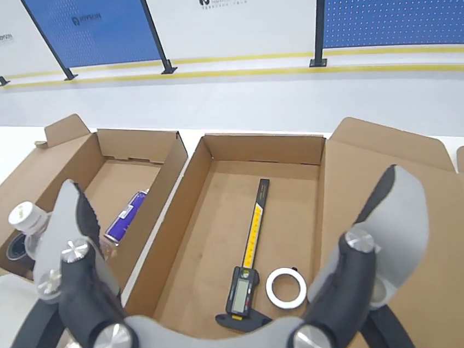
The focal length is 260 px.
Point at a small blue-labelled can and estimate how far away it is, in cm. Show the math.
Location: (115, 233)
Opposite edges: (110, 240), (146, 189)
Span in pixels = sqrt((146 - 110)^2 + (240 - 189)^2) = 62 px
Actual span ≈ 9.9 cm
Depth = focal length * actual span / span in pixels = 260 * 9.9 / 62 = 41.5 cm
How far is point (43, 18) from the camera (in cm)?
283.3
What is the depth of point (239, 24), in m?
2.219
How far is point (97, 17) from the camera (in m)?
2.603
